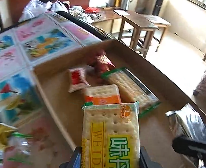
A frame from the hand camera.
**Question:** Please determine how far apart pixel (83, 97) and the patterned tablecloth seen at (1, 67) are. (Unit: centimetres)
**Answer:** roughly 25.2 cm

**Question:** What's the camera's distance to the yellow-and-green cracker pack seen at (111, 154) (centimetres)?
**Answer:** roughly 9.7 cm

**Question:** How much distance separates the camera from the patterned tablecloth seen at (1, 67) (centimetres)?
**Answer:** roughly 31.4 cm

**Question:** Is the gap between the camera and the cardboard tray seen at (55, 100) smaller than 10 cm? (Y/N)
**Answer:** N

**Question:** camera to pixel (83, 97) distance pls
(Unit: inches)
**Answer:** roughly 10.3 in

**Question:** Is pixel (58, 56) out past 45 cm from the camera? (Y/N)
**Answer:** N

